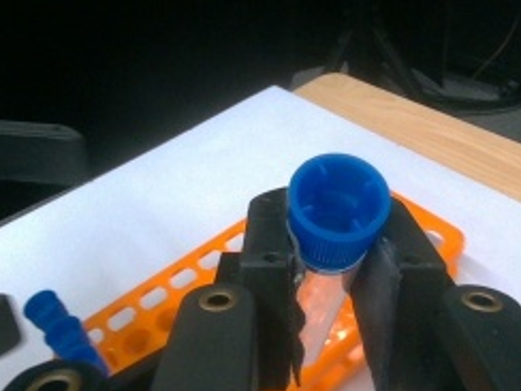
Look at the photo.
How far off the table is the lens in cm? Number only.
27.7
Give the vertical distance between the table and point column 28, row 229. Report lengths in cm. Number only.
0.0
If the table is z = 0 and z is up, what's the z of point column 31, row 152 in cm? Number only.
18.1
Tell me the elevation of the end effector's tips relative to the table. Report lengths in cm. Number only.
19.7
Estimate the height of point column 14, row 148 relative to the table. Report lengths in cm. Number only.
18.5
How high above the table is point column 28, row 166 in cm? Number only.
17.5
